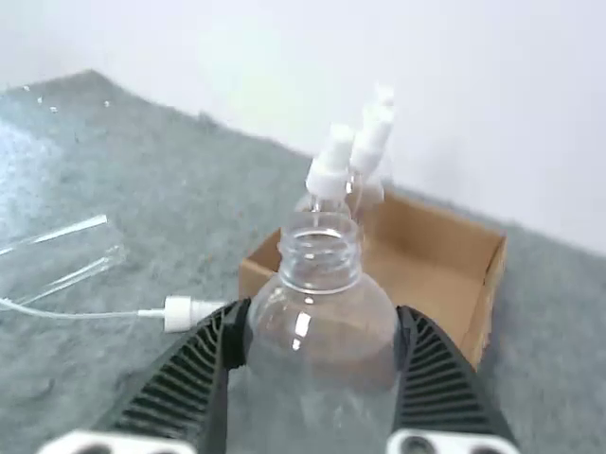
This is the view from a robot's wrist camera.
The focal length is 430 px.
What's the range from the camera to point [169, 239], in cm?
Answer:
38.7 cm
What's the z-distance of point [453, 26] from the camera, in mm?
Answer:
409 mm
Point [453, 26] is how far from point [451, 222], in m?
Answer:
0.193 m
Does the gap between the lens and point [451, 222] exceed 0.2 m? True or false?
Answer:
True
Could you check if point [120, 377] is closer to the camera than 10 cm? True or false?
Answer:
False
